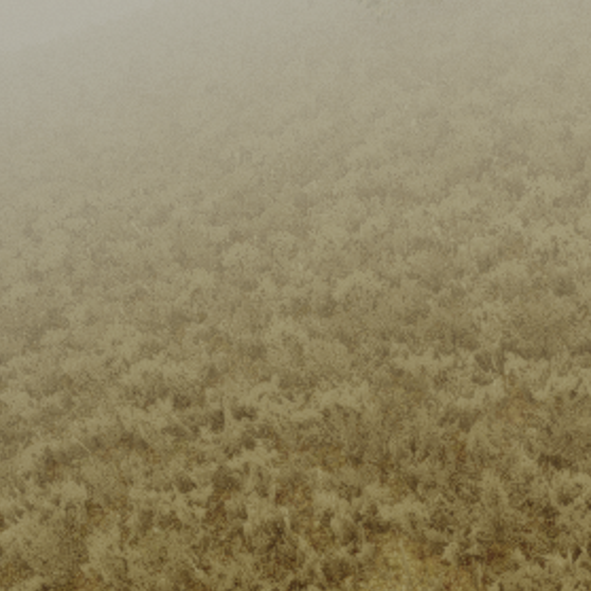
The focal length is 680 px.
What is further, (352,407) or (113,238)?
(113,238)

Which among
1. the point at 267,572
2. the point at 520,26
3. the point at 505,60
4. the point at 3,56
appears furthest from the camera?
the point at 3,56

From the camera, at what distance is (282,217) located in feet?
32.5

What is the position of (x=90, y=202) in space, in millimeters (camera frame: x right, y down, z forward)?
(-3972, -1773, 12865)

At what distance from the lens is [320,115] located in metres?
13.7

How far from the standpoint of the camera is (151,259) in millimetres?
10314

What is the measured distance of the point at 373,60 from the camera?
638 inches

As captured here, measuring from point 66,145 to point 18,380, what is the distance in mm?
9491

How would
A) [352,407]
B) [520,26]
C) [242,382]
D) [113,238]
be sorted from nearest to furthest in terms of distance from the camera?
1. [352,407]
2. [242,382]
3. [113,238]
4. [520,26]

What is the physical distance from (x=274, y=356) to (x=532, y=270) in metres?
3.31

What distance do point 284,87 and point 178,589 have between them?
42.6 feet

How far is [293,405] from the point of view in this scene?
657cm

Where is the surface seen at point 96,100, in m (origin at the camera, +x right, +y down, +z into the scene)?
(-5.92, -5.71, 19.92)

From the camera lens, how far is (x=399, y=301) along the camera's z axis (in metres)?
7.30

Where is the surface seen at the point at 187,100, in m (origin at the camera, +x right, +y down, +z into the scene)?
(-2.72, -4.78, 16.86)

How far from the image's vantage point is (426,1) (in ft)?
60.7

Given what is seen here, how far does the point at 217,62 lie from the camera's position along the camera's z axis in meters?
19.6

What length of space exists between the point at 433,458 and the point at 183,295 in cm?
424

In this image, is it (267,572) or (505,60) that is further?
(505,60)

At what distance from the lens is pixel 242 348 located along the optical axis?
814cm

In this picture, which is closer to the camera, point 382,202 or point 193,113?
point 382,202

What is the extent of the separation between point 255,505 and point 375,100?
983 cm

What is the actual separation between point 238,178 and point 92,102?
11.6 m
